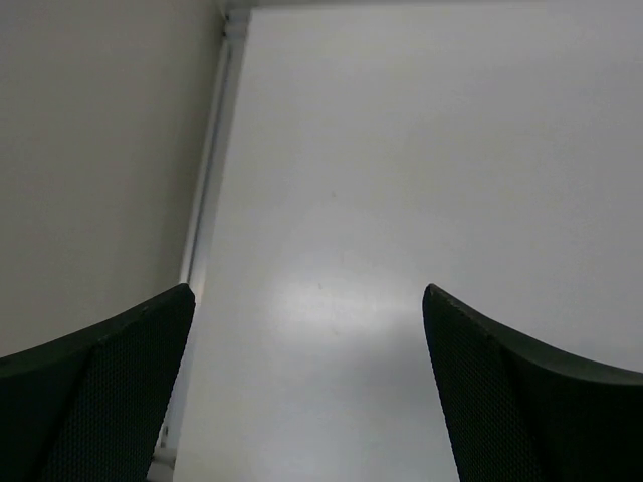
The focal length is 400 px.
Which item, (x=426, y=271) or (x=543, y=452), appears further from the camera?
(x=426, y=271)

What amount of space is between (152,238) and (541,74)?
51.8cm

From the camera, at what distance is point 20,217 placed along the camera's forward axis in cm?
32.6

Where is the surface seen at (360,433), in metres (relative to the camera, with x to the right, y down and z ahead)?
(0.042, 0.207, 0.431)

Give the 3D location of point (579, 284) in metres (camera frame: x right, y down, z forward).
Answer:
(0.277, 0.043, 0.419)

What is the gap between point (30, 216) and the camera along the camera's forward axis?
1.100ft

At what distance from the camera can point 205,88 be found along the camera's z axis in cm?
57.4

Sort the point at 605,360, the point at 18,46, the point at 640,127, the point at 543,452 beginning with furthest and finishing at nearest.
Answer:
the point at 640,127 → the point at 605,360 → the point at 18,46 → the point at 543,452

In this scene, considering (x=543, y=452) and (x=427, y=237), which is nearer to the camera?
(x=543, y=452)

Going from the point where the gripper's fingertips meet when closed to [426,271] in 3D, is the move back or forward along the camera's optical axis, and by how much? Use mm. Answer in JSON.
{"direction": "forward", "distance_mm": 301}

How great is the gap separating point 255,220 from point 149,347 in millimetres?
396

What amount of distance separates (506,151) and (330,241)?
23.3 centimetres

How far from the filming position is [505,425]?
80mm

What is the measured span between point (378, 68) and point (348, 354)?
36.1cm

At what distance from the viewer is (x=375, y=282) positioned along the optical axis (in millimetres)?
459

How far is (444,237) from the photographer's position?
45.4 cm

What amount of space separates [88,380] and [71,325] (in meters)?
0.368

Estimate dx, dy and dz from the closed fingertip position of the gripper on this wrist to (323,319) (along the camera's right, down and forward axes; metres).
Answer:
(0.008, 0.071, 0.312)

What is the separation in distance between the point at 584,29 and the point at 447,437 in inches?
19.72

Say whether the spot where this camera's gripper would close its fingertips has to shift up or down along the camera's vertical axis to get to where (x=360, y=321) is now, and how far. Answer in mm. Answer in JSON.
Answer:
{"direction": "down", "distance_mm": 72}

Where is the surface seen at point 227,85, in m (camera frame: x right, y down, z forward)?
(-0.133, -0.225, 0.556)

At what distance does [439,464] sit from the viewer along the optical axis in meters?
0.412

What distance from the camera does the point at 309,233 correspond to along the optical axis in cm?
48.4

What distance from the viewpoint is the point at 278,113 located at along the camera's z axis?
1.714 feet

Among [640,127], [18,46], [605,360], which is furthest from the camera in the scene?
[640,127]

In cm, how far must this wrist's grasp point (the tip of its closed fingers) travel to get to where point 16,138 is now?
31.3

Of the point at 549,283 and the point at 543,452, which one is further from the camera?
the point at 549,283
